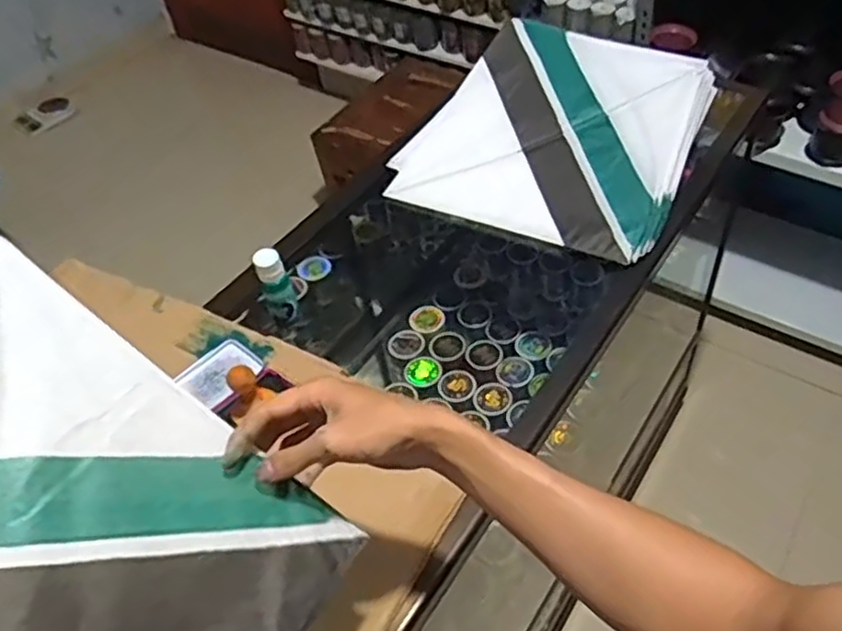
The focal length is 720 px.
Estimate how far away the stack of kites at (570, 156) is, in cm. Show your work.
Endpoints: (389, 160), (660, 235)
True size ≈ 40.0 cm
Apparent size = sqrt((660 - 389)^2 + (235 - 160)^2) = 281 px
Distance from the camera = focal length * true size / apparent size = 720 * 40.0 / 281 = 102.5 cm
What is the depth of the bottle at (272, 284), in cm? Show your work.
Endpoints: (260, 248), (289, 321)
True size ≈ 8.9 cm
Apparent size = sqrt((289 - 260)^2 + (321 - 248)^2) = 79 px
Distance from the camera = focal length * true size / apparent size = 720 * 8.9 / 79 = 81.1 cm
